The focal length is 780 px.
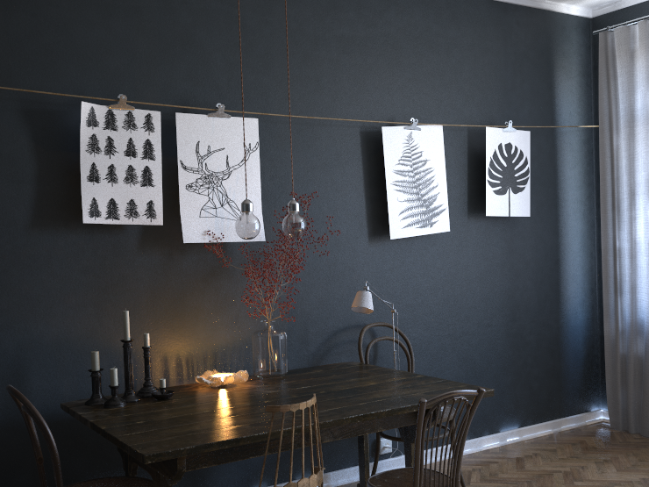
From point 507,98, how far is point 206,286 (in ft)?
8.15

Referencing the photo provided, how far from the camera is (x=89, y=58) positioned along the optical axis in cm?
375

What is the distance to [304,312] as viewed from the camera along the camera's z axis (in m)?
4.36

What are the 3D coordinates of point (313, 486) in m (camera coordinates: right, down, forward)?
(-0.04, 0.88, 2.78)

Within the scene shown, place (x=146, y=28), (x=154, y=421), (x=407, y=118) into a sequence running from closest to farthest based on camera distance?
1. (x=154, y=421)
2. (x=146, y=28)
3. (x=407, y=118)

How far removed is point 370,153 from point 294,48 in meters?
0.75

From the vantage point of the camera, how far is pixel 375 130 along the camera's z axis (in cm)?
464

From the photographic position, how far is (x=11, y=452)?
3.53 m

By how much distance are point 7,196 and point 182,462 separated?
1.54m

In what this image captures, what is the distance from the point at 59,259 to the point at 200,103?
107 cm

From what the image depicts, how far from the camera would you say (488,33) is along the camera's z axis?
513cm

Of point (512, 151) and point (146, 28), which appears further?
point (512, 151)

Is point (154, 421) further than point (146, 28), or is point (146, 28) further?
point (146, 28)

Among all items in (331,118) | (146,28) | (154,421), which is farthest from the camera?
(331,118)

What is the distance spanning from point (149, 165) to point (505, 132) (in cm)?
241

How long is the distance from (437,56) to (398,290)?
1.49 metres

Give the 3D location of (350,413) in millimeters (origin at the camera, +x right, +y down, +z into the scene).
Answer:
(103, 674, 3058)

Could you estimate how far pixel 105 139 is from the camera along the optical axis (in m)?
3.69

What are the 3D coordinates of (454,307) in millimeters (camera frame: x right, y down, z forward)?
(834, 410, 4953)

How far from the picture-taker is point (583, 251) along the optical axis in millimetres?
5614

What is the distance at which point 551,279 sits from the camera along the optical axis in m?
5.43

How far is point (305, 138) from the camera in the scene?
4.38 m

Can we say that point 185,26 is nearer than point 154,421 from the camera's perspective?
No
